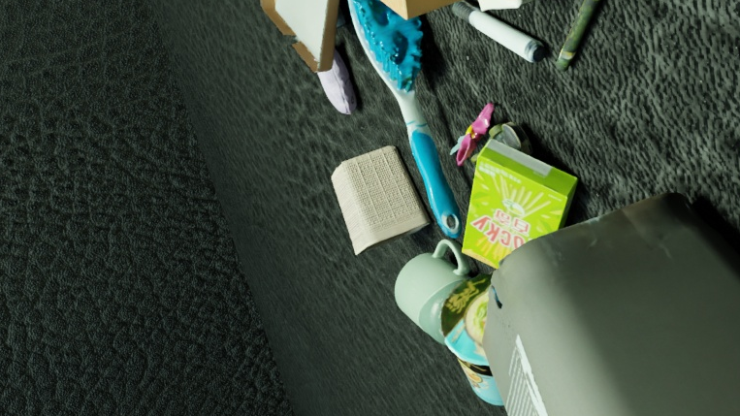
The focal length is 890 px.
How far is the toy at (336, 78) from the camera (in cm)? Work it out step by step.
Edge pixels: (333, 55), (356, 110)
Actual size: about 7.9 cm
Apparent size = sqrt((356 - 333)^2 + (110 - 55)^2) = 60 px
Distance from the camera = focal length * actual size / apparent size = 890 * 7.9 / 60 = 117.2 cm
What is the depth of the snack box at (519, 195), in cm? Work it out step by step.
Edge pixels: (531, 156), (488, 265)
Actual size: about 10.6 cm
Apparent size = sqrt((531 - 488)^2 + (265 - 156)^2) = 117 px
Distance from the camera = focal length * actual size / apparent size = 890 * 10.6 / 117 = 80.6 cm
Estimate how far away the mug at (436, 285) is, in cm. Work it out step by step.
Edge pixels: (449, 239), (418, 326)
Actual size: about 10.9 cm
Apparent size = sqrt((449 - 418)^2 + (326 - 239)^2) = 92 px
Distance from the camera = focal length * actual size / apparent size = 890 * 10.9 / 92 = 105.4 cm
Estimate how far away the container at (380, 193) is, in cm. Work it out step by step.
Edge pixels: (359, 155), (392, 237)
Actual size: about 11.3 cm
Apparent size = sqrt((392 - 359)^2 + (237 - 155)^2) = 88 px
Distance from the camera = focal length * actual size / apparent size = 890 * 11.3 / 88 = 114.3 cm
